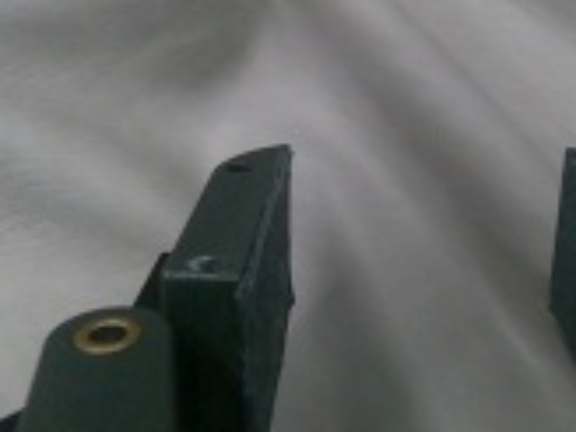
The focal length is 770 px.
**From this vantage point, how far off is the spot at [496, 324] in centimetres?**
I'd estimate 11.7 centimetres.

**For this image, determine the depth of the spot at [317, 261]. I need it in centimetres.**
I'd say 13.0 centimetres.

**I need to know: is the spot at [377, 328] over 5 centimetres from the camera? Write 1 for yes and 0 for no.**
1

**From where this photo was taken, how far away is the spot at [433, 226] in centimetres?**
I'd say 13.7 centimetres.

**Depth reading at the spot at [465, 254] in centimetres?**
Its depth is about 12.9 centimetres.

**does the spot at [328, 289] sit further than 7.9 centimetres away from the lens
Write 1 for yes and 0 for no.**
1

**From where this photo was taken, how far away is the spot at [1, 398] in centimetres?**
11.9 centimetres from the camera.

